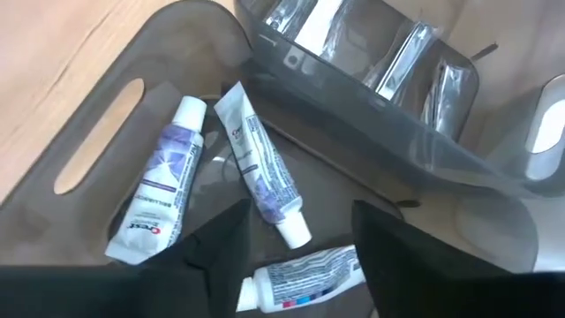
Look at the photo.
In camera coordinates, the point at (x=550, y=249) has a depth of 5.3 in.
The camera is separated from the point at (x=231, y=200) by 7.3 in.
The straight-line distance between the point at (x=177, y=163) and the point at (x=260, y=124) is 2.1 in.
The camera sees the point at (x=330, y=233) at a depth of 7.7 in.
